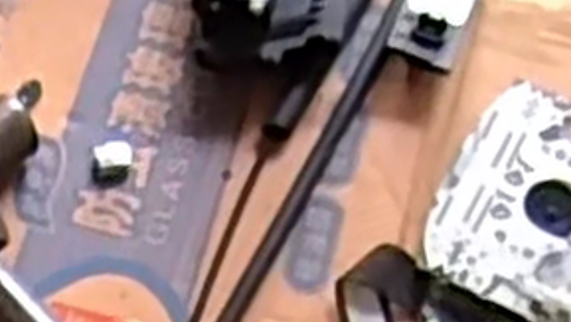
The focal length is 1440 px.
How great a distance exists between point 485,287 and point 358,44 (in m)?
0.159

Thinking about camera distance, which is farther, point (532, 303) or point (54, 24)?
point (54, 24)

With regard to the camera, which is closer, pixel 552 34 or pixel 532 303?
pixel 532 303

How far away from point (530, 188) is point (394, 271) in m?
0.084

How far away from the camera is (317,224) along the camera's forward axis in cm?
77.3

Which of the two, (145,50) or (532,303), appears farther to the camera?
(145,50)

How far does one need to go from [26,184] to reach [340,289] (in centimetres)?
17.9

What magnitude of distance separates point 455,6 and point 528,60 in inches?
2.05

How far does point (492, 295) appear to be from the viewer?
74.1cm

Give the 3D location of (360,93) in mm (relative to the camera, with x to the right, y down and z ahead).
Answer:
(42, -37, 804)

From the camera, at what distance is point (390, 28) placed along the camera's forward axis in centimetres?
80.4

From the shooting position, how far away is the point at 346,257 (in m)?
0.761

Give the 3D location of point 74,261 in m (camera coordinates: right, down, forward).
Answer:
(-0.112, 0.053, 0.758)

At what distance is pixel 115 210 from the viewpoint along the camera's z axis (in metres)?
0.773

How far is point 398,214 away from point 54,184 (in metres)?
0.186

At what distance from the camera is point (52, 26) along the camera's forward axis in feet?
2.683

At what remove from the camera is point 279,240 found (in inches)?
30.24

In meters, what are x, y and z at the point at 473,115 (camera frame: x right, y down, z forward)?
(0.103, -0.025, 0.802)

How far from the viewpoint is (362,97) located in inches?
31.62

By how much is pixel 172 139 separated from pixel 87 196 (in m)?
0.057

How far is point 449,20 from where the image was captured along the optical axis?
2.604ft
